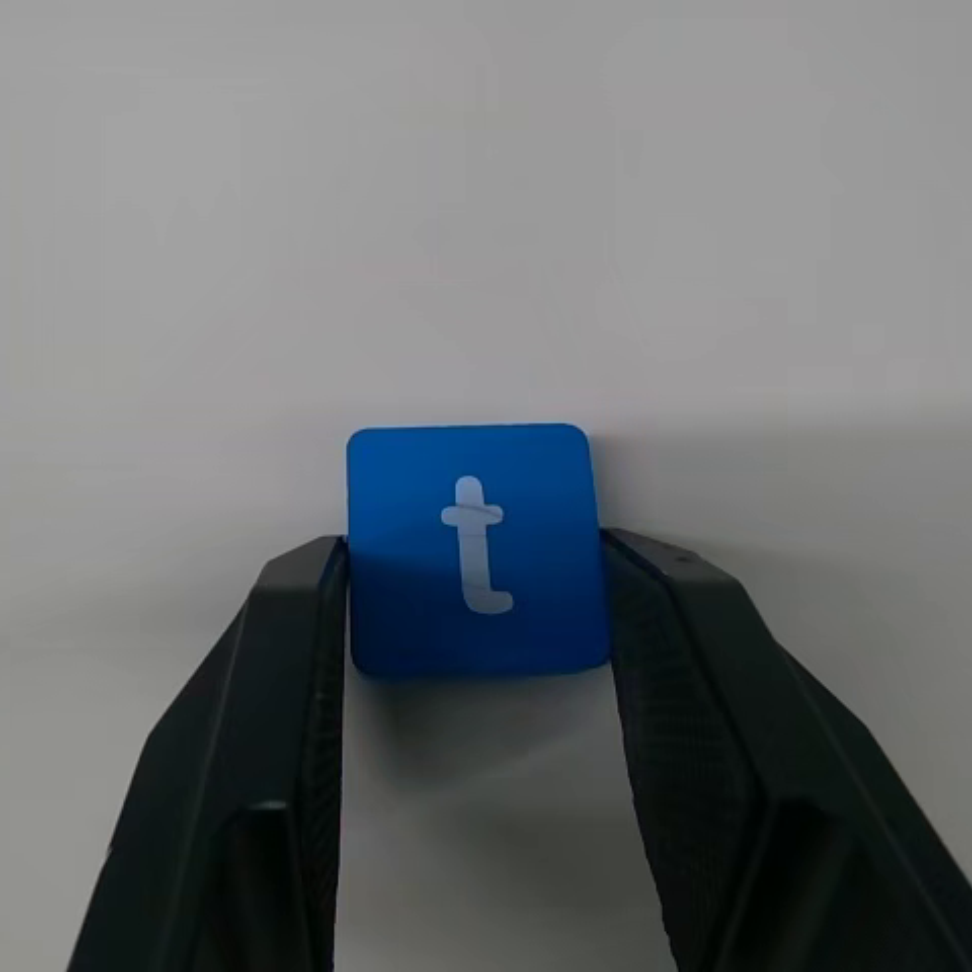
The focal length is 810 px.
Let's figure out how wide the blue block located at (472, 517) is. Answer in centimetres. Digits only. 3.0
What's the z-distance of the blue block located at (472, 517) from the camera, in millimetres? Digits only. 98
